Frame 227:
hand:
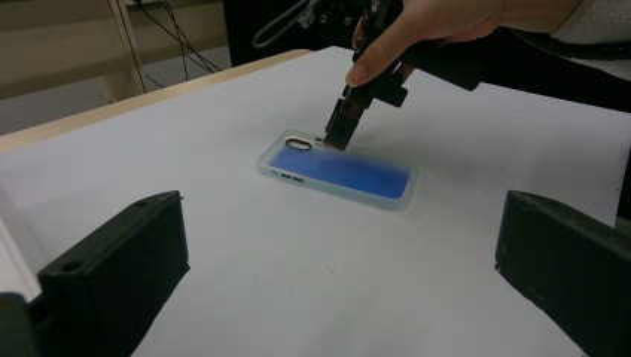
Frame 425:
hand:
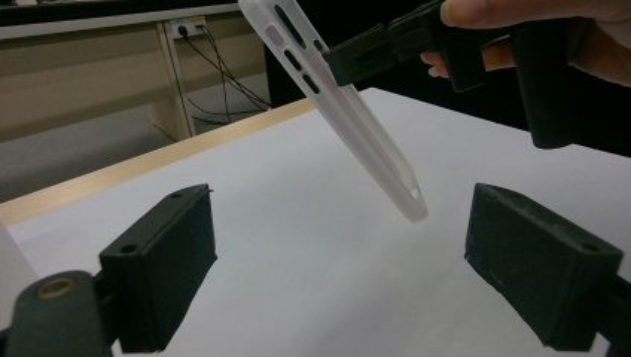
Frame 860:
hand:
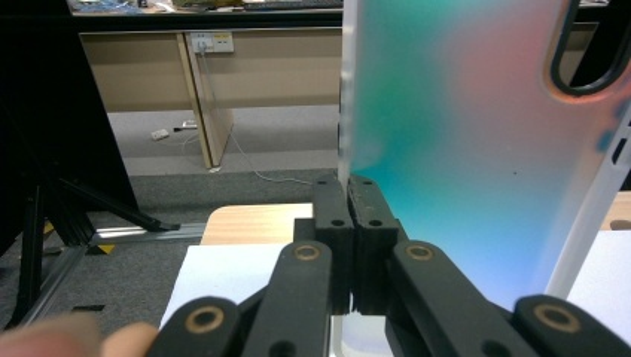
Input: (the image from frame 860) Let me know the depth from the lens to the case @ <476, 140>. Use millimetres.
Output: 127
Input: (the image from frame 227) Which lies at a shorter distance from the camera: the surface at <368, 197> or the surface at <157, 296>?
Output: surface at <157, 296>
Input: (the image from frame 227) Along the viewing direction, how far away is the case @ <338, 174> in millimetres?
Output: 323
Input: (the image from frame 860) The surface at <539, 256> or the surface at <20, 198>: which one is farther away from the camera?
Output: surface at <20, 198>
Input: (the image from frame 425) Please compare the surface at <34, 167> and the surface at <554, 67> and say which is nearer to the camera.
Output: surface at <554, 67>
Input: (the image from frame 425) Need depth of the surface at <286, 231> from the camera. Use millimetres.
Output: 324
